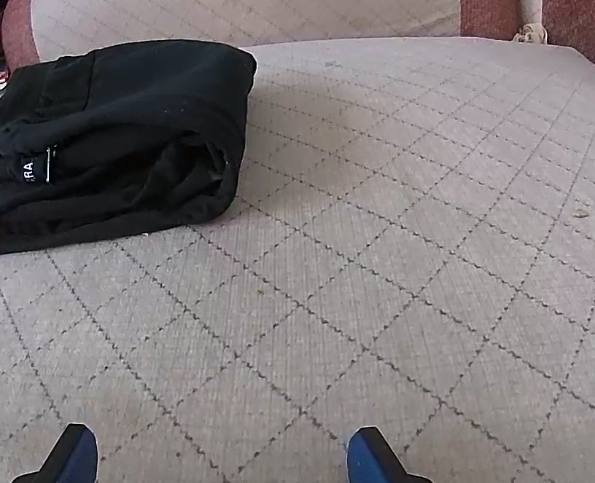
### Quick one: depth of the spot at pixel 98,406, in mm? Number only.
142

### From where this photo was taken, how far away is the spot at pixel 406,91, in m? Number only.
0.35

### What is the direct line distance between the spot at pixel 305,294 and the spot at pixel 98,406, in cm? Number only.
9

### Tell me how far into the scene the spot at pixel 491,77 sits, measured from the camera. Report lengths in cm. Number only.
38

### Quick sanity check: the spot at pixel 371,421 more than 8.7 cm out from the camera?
Yes

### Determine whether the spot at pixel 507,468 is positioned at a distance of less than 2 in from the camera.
No

